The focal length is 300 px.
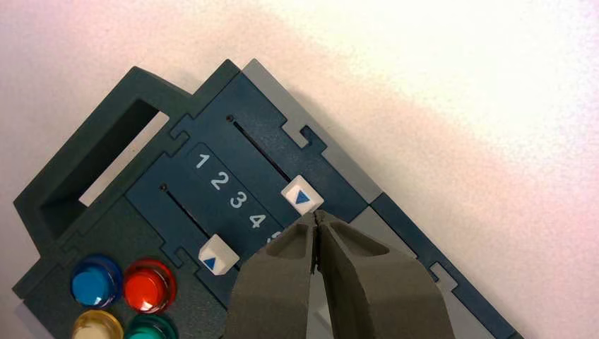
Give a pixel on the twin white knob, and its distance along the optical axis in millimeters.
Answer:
(215, 256), 154 millimeters

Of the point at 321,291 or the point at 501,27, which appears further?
the point at 501,27

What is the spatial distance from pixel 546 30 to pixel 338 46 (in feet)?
0.512

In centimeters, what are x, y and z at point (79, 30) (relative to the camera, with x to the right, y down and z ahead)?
(-19.2, -12.1, 26.1)

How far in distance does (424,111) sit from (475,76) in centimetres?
4.7

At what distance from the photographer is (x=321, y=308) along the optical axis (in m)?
0.166

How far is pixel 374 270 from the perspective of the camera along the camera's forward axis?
0.261 ft

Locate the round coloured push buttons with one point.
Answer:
[145,288]

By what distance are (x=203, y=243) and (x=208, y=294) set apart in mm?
30

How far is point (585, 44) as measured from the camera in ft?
0.734

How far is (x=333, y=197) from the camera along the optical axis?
0.160m

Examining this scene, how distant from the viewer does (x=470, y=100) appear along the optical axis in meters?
0.234

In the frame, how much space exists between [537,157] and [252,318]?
0.258 metres

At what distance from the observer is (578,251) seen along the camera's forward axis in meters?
0.231

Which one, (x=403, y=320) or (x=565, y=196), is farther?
(x=565, y=196)

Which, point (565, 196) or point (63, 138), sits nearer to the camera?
point (565, 196)

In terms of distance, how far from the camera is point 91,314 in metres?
0.177

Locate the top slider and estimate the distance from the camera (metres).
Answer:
(303, 195), 0.154 metres

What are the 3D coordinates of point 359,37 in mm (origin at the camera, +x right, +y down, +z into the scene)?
(49, -104, 239)

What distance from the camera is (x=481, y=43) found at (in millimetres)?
231
